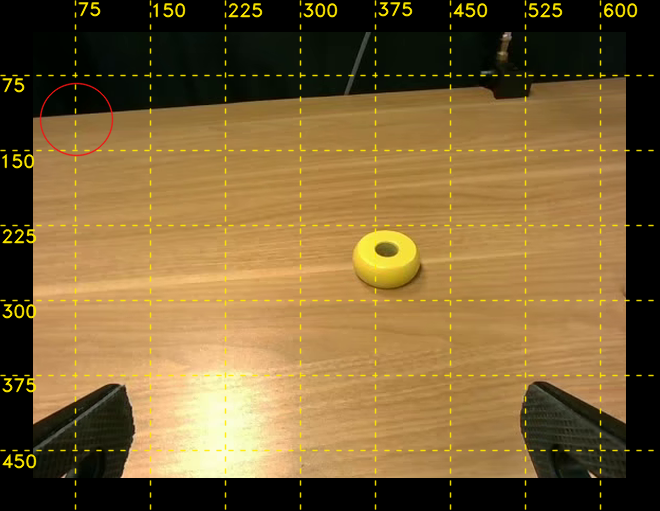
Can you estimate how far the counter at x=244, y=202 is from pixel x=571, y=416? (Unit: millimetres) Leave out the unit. 348
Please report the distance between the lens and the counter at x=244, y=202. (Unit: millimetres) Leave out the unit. 386
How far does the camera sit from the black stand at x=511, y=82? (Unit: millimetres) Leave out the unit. 542
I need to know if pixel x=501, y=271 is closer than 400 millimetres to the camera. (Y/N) Y.
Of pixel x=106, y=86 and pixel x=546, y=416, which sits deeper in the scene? pixel x=106, y=86
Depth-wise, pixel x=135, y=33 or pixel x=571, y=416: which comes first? pixel x=571, y=416
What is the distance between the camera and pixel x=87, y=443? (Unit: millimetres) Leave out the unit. 65
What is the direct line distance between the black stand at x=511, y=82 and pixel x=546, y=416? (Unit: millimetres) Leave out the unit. 567
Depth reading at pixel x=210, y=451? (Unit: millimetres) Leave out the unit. 210
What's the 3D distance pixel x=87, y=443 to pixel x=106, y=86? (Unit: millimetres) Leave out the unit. 761
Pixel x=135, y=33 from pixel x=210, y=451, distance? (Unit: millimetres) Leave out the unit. 660
